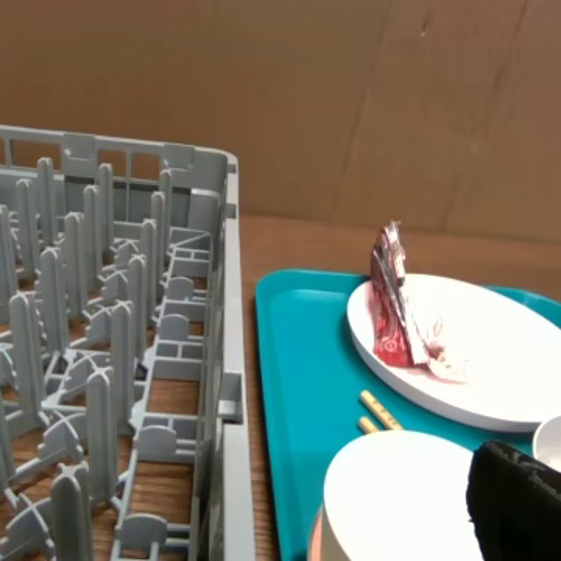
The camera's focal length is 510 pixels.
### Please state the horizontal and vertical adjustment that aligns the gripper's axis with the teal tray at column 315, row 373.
0.064 m right, then 0.152 m down.

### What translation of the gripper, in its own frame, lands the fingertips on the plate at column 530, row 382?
0.229 m right, then 0.164 m down, then 0.239 m forward.

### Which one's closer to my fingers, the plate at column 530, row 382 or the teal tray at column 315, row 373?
The teal tray.

